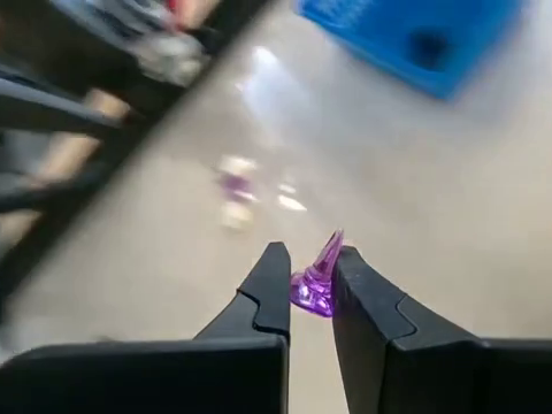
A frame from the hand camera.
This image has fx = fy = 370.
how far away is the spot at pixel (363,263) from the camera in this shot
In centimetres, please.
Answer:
9.5
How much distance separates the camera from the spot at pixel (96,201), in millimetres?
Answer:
492
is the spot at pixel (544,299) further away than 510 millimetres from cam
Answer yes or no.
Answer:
No
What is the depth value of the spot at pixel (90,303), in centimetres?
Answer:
43.4
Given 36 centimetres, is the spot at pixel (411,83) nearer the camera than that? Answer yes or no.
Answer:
Yes
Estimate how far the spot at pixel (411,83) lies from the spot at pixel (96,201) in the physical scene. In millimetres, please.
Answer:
407
